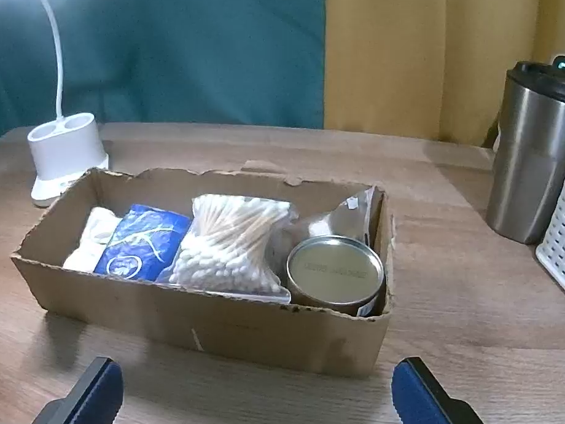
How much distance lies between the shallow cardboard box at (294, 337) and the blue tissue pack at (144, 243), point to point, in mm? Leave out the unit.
125
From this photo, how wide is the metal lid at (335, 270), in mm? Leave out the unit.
54
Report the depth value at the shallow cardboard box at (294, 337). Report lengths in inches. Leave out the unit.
7.9
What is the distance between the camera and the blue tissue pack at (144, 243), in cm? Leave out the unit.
25.7
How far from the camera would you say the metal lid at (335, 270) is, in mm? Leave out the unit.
207
